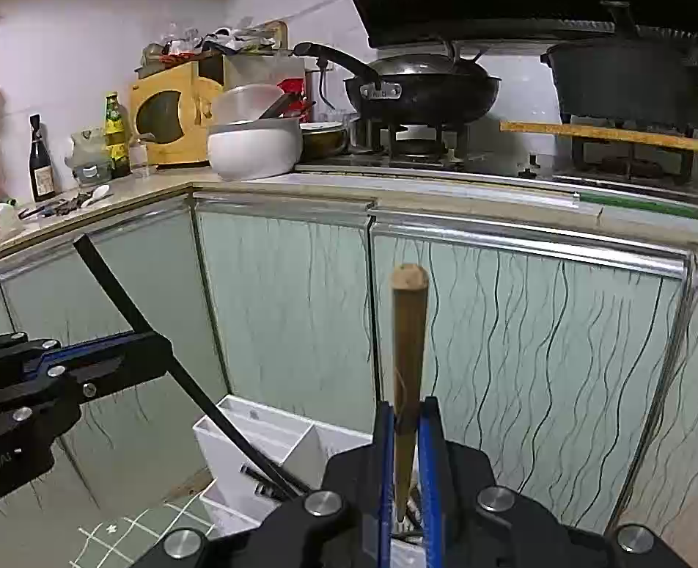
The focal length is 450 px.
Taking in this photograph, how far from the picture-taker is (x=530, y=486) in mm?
651

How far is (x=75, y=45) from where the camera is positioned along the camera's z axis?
103.9 cm

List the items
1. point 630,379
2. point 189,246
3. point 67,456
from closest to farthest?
point 630,379 < point 67,456 < point 189,246

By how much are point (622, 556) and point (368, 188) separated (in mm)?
634

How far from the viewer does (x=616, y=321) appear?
1.602 feet

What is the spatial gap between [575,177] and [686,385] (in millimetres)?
349

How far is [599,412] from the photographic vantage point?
537 millimetres

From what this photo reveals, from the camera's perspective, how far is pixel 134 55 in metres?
1.211

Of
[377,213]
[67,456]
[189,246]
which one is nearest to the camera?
[377,213]

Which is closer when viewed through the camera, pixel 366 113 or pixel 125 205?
pixel 125 205

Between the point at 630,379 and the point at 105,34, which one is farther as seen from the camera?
the point at 105,34

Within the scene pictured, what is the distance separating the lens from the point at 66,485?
734 mm

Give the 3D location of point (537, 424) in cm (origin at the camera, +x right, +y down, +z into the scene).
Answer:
(27.9, 20.9, 60.7)

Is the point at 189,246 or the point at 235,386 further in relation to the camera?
the point at 235,386

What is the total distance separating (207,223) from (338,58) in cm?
44.0

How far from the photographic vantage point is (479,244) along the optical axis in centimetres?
57.5

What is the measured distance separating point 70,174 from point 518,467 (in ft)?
4.527

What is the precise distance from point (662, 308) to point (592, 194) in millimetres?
180

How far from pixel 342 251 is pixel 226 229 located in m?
0.292

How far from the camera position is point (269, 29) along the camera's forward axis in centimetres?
117.9

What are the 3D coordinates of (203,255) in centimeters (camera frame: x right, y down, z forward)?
(-32.3, -6.4, 96.3)

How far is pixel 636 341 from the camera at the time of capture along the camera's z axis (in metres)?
0.478

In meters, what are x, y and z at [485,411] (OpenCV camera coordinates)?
(0.209, 0.197, 0.657)
